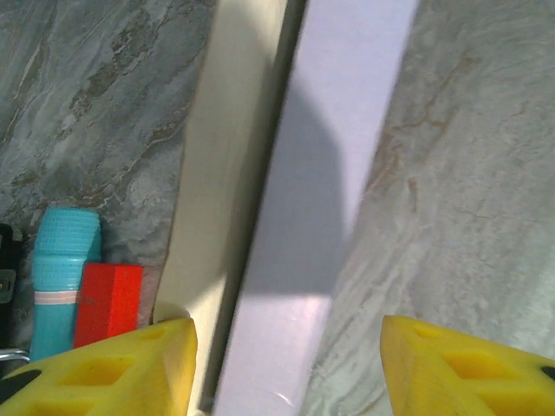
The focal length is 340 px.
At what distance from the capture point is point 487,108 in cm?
22.7

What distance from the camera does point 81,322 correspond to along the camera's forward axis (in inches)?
9.36

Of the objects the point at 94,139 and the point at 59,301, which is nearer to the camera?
the point at 59,301

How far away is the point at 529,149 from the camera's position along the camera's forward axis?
0.707 feet

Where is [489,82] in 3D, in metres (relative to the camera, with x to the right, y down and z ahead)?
(0.142, -0.086, 0.230)

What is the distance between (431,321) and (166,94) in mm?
273

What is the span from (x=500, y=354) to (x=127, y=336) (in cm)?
8.0

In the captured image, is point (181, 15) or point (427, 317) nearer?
point (427, 317)

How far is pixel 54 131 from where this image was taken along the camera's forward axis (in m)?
0.322

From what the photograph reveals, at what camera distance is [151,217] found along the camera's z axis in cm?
27.5

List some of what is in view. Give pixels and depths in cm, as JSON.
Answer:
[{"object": "teal cylinder", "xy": [62, 269], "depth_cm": 23.9}, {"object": "red block", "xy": [108, 303], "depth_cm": 23.5}]

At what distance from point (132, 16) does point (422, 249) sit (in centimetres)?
33.7

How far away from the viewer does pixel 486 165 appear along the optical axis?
0.723 feet

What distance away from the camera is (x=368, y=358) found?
21.4cm

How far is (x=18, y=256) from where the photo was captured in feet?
0.960

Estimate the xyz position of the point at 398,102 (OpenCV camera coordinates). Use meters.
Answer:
(0.084, -0.076, 0.243)

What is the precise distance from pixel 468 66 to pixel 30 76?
0.406 meters

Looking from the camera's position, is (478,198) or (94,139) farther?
(94,139)
